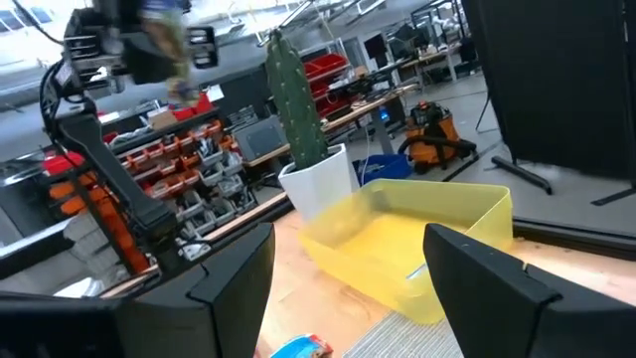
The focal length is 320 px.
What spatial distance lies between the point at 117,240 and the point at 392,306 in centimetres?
247.9

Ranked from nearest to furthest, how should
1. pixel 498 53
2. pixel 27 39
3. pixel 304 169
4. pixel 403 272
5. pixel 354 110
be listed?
pixel 403 272 < pixel 304 169 < pixel 498 53 < pixel 354 110 < pixel 27 39

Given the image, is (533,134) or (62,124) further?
(533,134)

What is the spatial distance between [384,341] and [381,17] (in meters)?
6.117

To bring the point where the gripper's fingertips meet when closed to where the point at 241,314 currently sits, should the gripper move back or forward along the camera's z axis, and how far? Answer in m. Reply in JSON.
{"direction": "back", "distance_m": 0.036}

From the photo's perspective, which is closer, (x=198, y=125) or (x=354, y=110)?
(x=198, y=125)

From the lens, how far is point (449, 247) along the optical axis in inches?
3.49

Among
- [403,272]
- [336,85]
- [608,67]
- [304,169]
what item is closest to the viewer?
[403,272]

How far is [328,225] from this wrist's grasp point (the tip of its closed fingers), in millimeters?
424

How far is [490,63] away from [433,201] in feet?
7.490

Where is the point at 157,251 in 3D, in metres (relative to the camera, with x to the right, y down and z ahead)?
(-0.338, 0.146, 0.669)

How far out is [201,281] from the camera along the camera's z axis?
6.5 centimetres

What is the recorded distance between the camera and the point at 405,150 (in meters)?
3.142

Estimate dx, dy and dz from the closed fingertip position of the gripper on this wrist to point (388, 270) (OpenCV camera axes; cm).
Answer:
(8.2, 10.2, 32.1)

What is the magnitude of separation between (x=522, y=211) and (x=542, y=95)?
74.9 centimetres

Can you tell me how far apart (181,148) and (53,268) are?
2633 mm

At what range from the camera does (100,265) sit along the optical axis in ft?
7.664

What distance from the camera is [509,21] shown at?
6.531 feet

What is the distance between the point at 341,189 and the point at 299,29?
18.233 feet

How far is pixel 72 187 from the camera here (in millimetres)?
2222

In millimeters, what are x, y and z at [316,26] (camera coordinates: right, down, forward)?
(-44, -2643, 5477)

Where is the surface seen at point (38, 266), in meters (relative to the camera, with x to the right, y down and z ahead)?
(-3.038, 0.916, 3.447)

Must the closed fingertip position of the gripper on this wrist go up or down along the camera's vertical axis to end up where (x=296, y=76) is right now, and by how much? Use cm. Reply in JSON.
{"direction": "up", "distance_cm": 19.5}

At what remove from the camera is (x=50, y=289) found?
3.482 metres

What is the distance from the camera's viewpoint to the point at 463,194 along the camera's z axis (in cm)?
42.8

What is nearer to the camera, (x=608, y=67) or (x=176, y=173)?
(x=608, y=67)

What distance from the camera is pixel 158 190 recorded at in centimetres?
210.8
